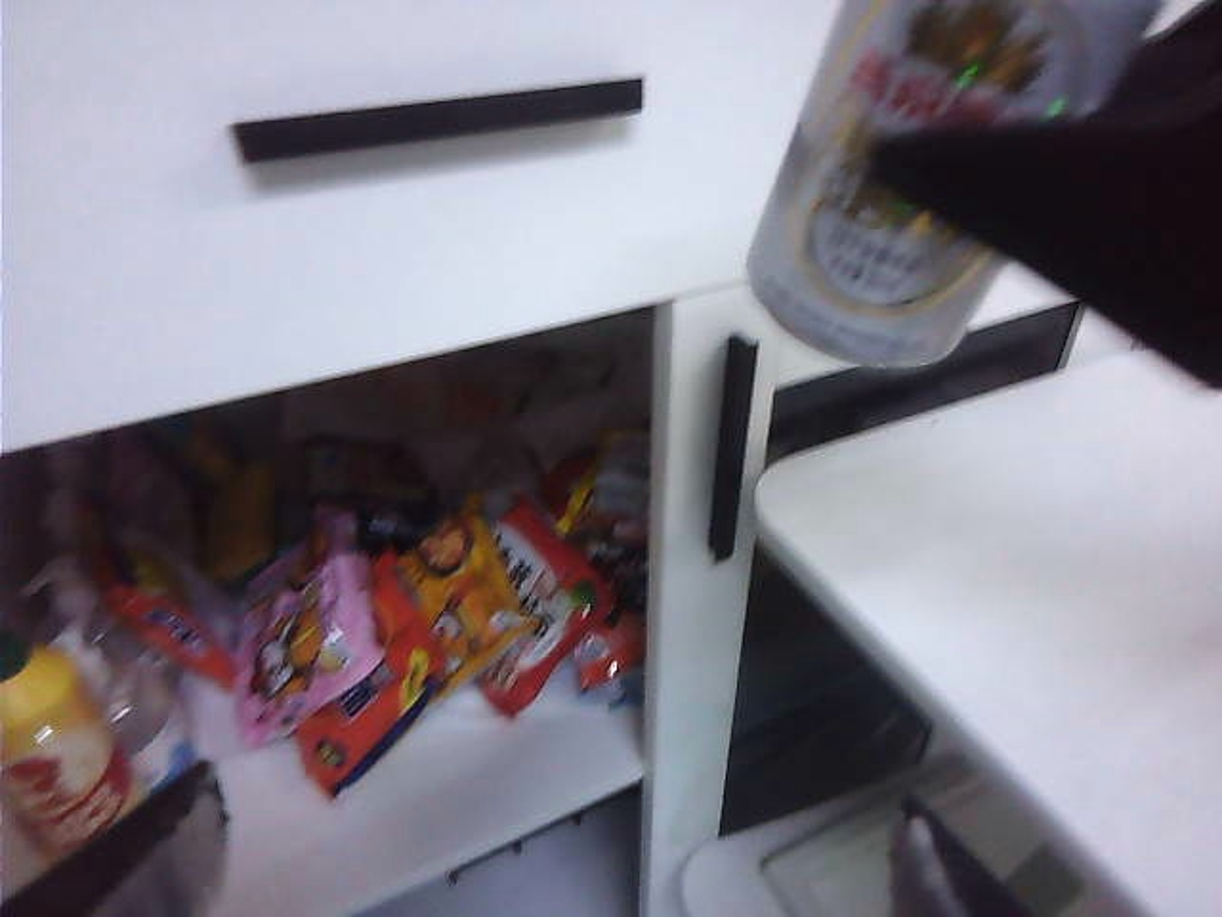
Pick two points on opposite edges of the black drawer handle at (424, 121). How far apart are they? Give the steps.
Actual size ≈ 14.6 cm
Edge pixels: (239, 143), (643, 96)
Size in pixels = √((643 − 239)² + (143 − 96)²) = 407 px
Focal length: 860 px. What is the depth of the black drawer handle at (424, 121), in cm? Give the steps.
Depth = focal length × actual size / size in pixels = 860 × 14.6 / 407 = 30.9 cm
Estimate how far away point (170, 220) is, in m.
0.292
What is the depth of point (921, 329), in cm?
22.5
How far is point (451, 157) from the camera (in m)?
0.325
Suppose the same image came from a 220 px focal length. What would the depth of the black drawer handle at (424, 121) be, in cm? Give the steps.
Depth = focal length × actual size / size in pixels = 220 × 14.6 / 407 = 7.9 cm
